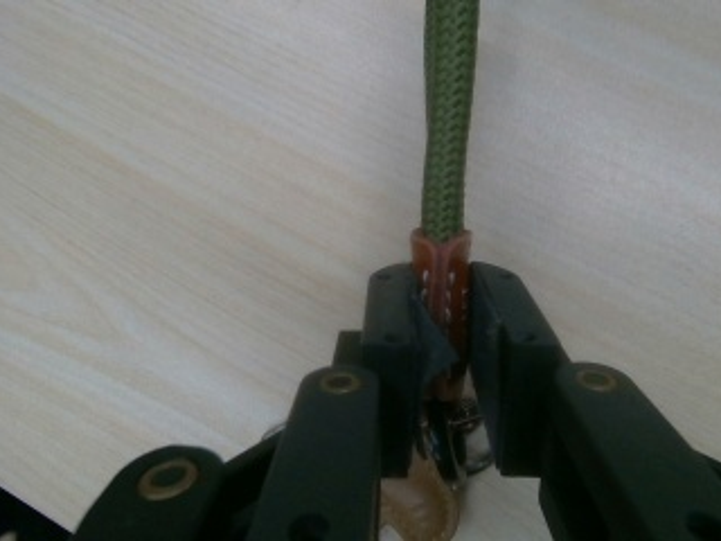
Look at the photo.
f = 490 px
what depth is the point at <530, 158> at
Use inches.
5.0
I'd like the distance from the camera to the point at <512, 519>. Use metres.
0.133
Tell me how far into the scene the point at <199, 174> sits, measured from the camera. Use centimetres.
14.4
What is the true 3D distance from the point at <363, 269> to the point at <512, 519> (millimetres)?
81
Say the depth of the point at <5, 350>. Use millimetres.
160
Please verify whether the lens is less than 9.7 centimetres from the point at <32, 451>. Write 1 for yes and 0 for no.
0
